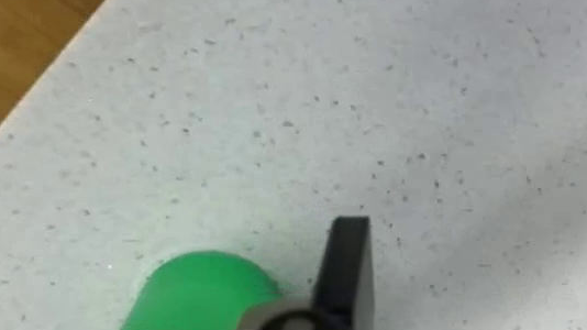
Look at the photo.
Tell me the distance between the camera and the surface at (x=30, y=131). (Unit: cm) Digits only.

31.2

Which is nearest the camera out of the surface at (x=401, y=319) and the surface at (x=319, y=95)?

surface at (x=319, y=95)

How long would a straight line from the surface at (x=169, y=255) to the surface at (x=357, y=110) be, in cm? Digits only.

9.9

What distance separates the surface at (x=357, y=110) from the camera, in cm? Digits only.

29.5

How far does the surface at (x=198, y=100) lie from the point of view of this shot, in cm? Digits only.

29.9

camera to the surface at (x=129, y=180) distance pls
(Unit: cm) Digits only.

31.9

